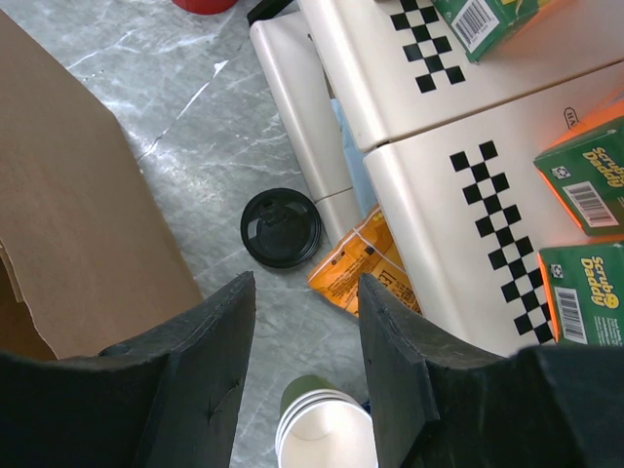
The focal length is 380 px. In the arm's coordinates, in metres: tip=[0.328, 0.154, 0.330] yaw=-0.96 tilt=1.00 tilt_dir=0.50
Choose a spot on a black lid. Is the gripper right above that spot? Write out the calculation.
Black lid: pixel (280, 223)
Going straight down, the gripper lands at: (273, 276)
Error right in the picture ≈ 0.006 m
Error up in the picture ≈ 0.061 m
Picture right, in the arm's axes = (cos(yaw), sin(yaw)) = (cos(-0.96), sin(-0.96)) = (0.574, -0.819)
Picture up, in the arm's axes = (-sin(yaw), cos(yaw)) = (0.819, 0.574)
Move = error right × picture right + error up × picture up = 0.006 × (0.574, -0.819) + 0.061 × (0.819, 0.574) = (0.053, 0.030) m
Target = tip + move = (0.328, 0.154) + (0.053, 0.030) = (0.381, 0.184) m
Distance to move = √(0.053² + 0.030²) = 0.061 m
Lined up (within 0.02 m)? 0.061 ≥ 0.02, so no
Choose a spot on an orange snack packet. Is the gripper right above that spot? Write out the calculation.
Orange snack packet: pixel (367, 251)
Going straight down, the gripper lands at: (273, 276)
Error right in the picture ≈ 0.096 m
Error up in the picture ≈ 0.028 m
Picture right, in the arm's axes = (cos(yaw), sin(yaw)) = (cos(-0.96), sin(-0.96)) = (0.574, -0.819)
Picture up, in the arm's axes = (-sin(yaw), cos(yaw)) = (0.819, 0.574)
Move = error right × picture right + error up × picture up = 0.096 × (0.574, -0.819) + 0.028 × (0.819, 0.574) = (0.078, -0.063) m
Target = tip + move = (0.328, 0.154) + (0.078, -0.063) = (0.406, 0.091) m
Distance to move = √(0.078² + (-0.063)²) = 0.100 m
Lined up (within 0.02 m)? 0.100 ≥ 0.02, so no
